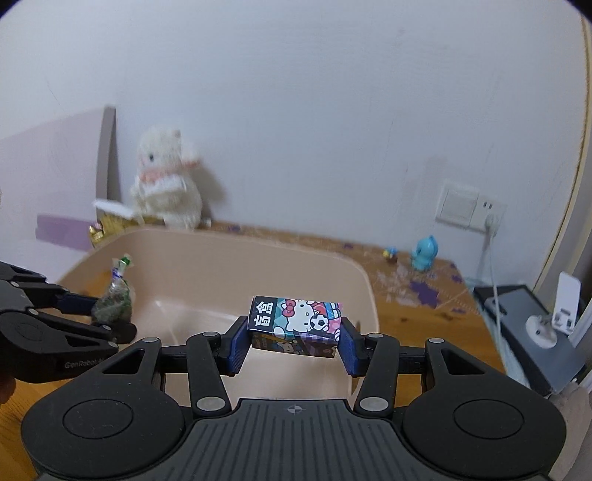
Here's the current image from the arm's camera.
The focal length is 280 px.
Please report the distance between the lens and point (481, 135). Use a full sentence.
Point (481, 135) lies at roughly 43.3 cm from the camera.
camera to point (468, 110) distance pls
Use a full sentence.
Looking through the camera, point (468, 110) is about 41.4 cm away.
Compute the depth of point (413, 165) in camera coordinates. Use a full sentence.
The z-distance from the camera to point (413, 165) is 49.7 cm.
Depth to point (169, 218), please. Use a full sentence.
The camera's distance to point (169, 218) comes out to 48.7 cm.
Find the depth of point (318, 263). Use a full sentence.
From the lens, point (318, 263) is about 30.0 cm away.
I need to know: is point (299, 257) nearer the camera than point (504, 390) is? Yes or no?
no
